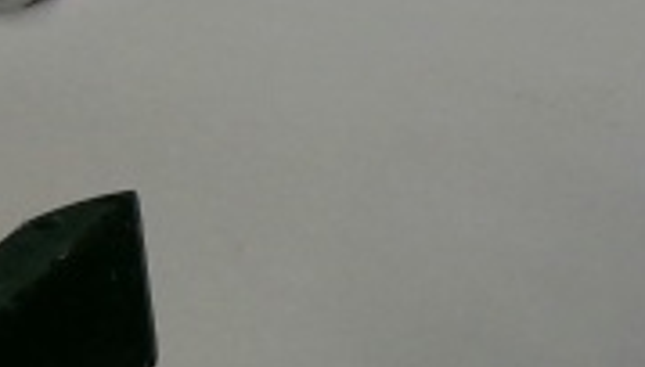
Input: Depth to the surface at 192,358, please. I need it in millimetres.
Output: 184 millimetres
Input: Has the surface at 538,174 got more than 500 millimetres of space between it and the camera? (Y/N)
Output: N
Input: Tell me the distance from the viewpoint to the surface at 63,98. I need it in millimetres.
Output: 276 millimetres
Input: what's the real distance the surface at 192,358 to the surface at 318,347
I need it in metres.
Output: 0.03 metres
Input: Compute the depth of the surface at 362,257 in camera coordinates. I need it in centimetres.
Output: 19 centimetres
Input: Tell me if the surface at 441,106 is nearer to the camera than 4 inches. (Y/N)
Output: N
